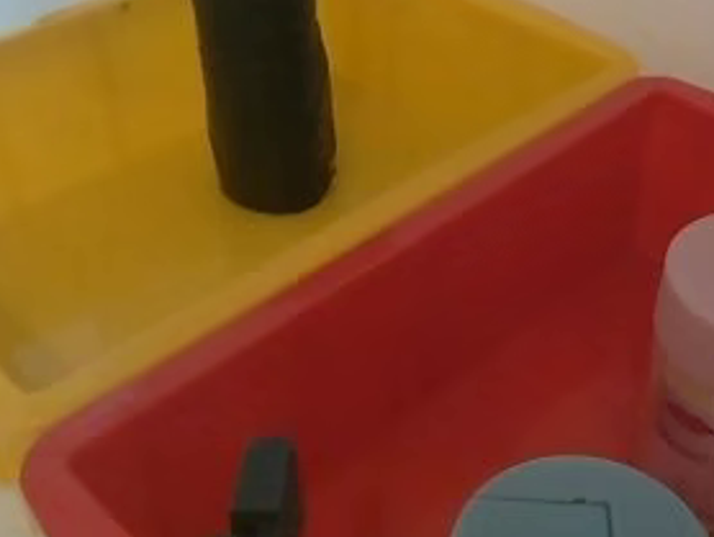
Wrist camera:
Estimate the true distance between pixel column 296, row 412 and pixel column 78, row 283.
Around 13.2cm.
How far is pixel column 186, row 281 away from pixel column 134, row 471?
Just about 13.4cm.
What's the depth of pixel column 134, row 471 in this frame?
Looks like 24.3cm.
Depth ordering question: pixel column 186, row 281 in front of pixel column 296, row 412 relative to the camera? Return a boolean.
False
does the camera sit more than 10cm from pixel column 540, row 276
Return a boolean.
True
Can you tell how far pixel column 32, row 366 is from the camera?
Around 34.5cm.
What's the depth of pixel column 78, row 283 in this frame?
Estimated at 37.3cm.
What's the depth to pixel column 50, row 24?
Roughly 38.4cm.
